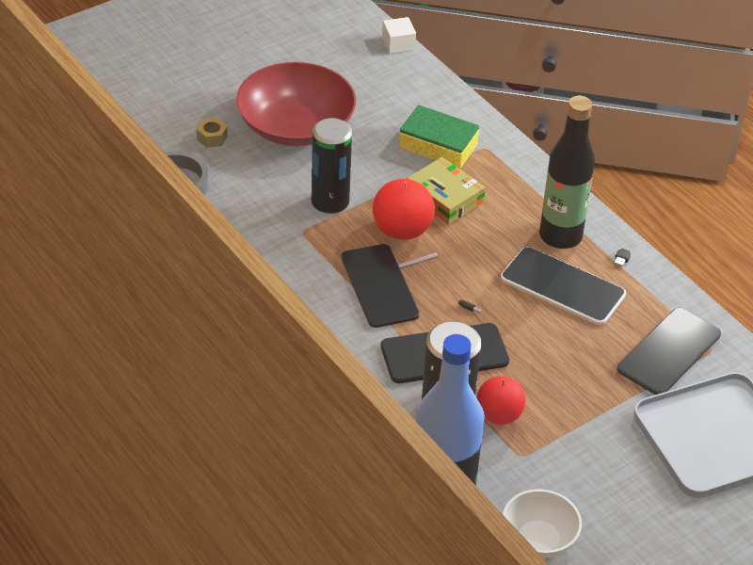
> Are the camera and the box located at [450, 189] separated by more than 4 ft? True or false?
true
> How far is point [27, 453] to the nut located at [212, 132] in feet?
approximately 1.8 ft
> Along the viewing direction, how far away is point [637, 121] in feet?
approximately 11.4 ft
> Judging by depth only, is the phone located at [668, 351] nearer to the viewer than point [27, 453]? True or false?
true
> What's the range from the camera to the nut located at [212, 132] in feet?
approximately 8.7 ft
